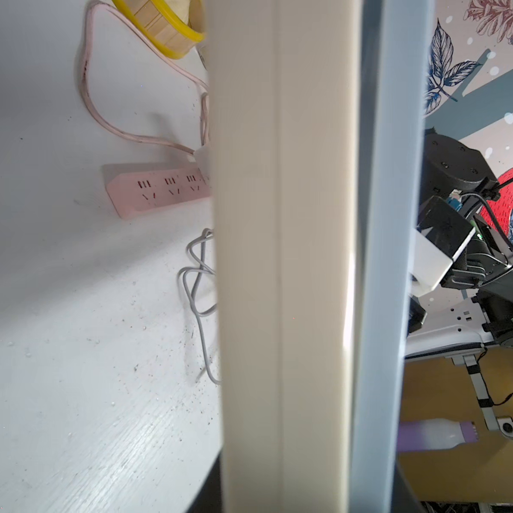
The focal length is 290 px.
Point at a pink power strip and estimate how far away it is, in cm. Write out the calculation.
Location: (155, 189)
Edges: (153, 171), (162, 207)
Span in pixels = sqrt((162 - 153)^2 + (207 - 171)^2) = 37 px
Real span: about 4.4 cm
Depth = focal length * real span / span in pixels = 290 * 4.4 / 37 = 34.5 cm
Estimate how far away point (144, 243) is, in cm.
35.0
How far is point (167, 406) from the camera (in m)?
0.315
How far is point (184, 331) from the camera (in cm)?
36.4
